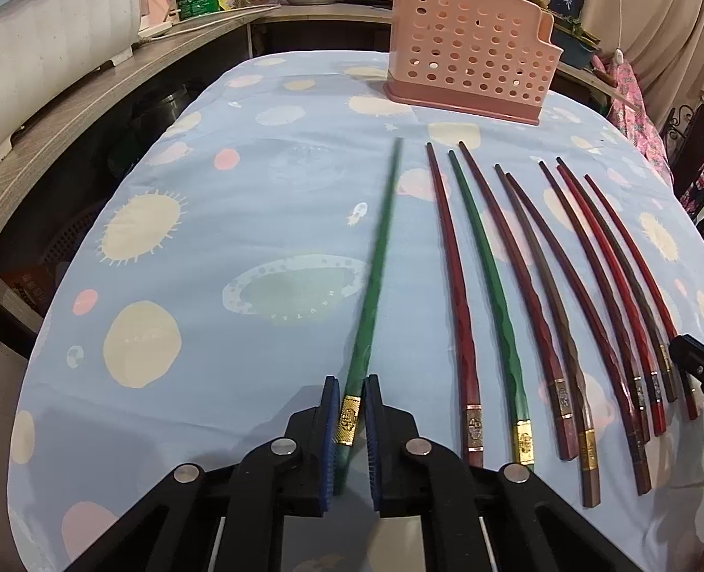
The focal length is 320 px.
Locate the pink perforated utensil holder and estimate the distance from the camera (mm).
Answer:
[470,54], 236 mm

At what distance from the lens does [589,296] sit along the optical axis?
160 millimetres

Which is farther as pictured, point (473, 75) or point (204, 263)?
point (473, 75)

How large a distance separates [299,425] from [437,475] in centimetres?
4.5

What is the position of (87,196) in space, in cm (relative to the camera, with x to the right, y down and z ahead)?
(-54.3, -19.2, 47.0)

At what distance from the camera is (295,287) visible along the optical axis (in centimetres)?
15.5

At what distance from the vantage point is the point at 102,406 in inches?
4.40

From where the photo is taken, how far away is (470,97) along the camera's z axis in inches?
10.89

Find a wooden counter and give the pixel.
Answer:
(39, 137)

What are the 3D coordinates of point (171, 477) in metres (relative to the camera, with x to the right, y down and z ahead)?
(-0.045, 0.047, 0.059)

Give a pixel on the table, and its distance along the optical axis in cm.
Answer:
(205, 287), 15.3 cm

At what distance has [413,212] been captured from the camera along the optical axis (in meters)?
0.19

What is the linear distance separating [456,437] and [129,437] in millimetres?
145

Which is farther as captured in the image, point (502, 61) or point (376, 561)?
point (502, 61)

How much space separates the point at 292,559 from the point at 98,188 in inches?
28.01

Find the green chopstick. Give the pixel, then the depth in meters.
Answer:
(376, 261), 0.165 meters

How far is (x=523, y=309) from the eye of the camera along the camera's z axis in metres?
0.15

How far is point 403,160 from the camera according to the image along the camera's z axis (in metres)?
0.22

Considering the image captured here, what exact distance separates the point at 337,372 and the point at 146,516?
0.10 m

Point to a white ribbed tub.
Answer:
(24,54)

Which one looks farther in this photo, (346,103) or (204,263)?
(346,103)

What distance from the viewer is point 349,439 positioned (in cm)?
11.6
